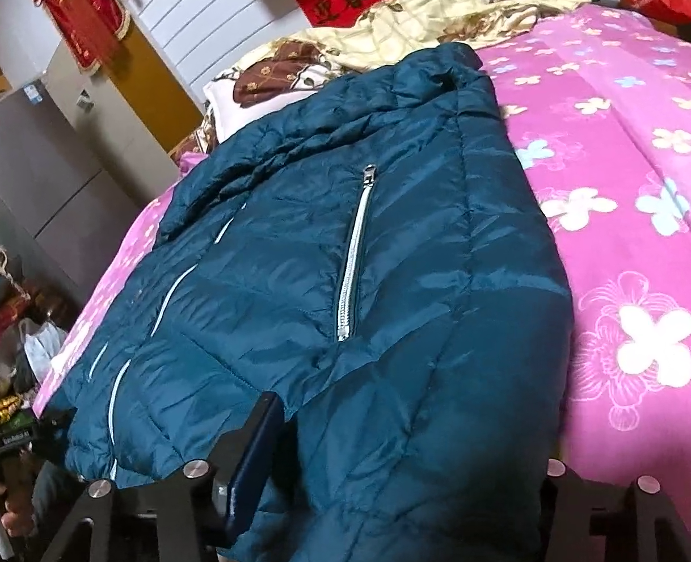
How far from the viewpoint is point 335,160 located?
31.2 centimetres

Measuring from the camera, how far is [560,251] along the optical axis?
146mm

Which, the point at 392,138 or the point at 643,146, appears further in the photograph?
the point at 392,138

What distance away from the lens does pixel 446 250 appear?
15.0 centimetres

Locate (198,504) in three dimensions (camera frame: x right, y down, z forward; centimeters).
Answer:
(-3.4, 4.9, 6.2)

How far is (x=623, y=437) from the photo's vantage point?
78 mm

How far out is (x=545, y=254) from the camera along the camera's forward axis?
0.12 m

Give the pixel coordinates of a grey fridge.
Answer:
(38, 179)

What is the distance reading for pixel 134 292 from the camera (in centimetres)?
43.7

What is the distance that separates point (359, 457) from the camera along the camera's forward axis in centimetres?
7.8

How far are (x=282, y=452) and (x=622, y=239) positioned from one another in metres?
0.17

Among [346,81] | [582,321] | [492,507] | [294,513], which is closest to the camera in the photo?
[492,507]

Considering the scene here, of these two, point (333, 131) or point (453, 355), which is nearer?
point (453, 355)

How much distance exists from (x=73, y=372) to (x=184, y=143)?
109.1 centimetres

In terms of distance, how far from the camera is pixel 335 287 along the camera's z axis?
0.18 m

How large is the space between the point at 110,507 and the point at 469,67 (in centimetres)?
39.1

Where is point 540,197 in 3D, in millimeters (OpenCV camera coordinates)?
(113, -51, 179)

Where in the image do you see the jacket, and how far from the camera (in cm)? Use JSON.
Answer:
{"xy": [362, 259], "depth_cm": 19.0}

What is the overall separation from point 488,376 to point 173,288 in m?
0.28
